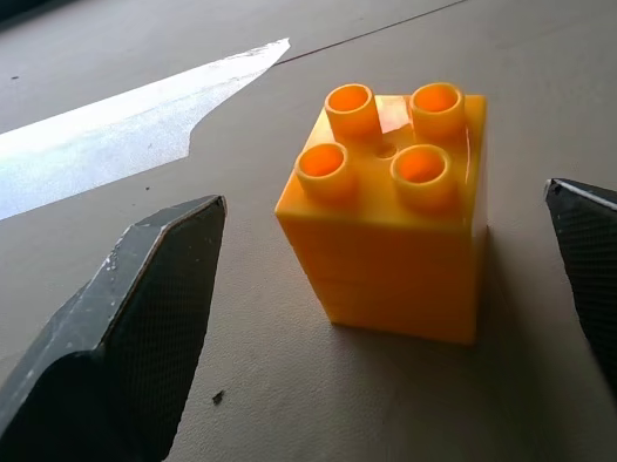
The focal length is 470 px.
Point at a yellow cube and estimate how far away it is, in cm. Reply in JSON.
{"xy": [385, 206], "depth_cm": 8.1}
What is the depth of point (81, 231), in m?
0.162
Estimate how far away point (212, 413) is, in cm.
10.0
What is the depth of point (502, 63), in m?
0.164
